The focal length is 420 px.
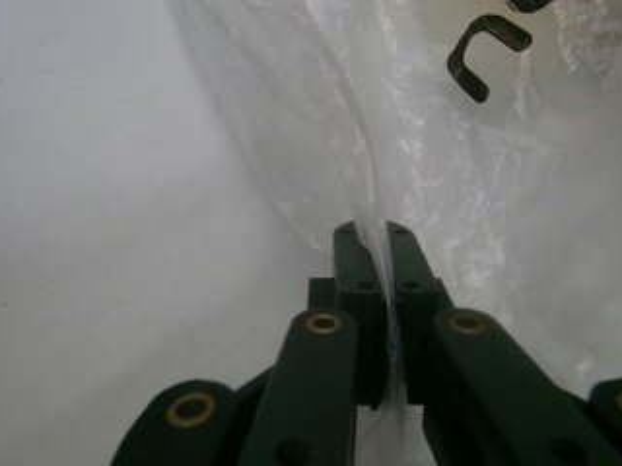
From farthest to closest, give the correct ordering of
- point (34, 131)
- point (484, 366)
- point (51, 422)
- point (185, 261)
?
point (34, 131), point (185, 261), point (51, 422), point (484, 366)

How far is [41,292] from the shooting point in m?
0.113

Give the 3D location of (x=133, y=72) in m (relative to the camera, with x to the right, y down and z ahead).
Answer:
(-0.065, -0.058, 0.156)

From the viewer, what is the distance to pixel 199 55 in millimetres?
159

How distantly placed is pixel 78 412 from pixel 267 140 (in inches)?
3.31

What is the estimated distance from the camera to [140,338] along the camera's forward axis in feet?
0.348

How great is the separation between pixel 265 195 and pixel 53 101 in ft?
0.296

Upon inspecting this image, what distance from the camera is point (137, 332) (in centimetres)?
10.7

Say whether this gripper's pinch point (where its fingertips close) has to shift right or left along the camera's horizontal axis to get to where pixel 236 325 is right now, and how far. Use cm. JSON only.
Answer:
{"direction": "left", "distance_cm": 3.3}

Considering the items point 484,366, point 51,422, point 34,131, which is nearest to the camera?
point 484,366

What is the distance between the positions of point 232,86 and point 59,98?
62 mm

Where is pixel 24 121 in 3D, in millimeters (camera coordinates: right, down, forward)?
(-96, -38, 144)

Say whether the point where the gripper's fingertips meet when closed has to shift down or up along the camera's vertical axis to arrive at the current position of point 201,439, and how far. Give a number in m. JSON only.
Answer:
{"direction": "down", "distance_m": 0.018}

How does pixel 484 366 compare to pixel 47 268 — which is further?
pixel 47 268

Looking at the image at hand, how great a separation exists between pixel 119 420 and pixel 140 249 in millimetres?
44

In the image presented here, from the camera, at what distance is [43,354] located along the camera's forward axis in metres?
0.104

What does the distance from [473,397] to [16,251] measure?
0.122 metres

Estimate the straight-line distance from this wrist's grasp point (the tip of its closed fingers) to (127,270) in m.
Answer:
0.064

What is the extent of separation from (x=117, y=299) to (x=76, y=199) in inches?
1.48

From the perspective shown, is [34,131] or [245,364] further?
[34,131]

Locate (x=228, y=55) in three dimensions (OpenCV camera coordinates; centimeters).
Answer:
(-3.0, -6.4, 15.3)

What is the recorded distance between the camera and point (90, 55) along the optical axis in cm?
16.1

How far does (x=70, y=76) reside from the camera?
0.155m

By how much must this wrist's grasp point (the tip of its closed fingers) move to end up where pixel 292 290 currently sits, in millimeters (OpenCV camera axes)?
(-19, 8, -1)

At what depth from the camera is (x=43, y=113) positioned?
14.6 cm

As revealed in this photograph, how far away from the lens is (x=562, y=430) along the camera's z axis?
48mm

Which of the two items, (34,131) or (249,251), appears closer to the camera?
(249,251)
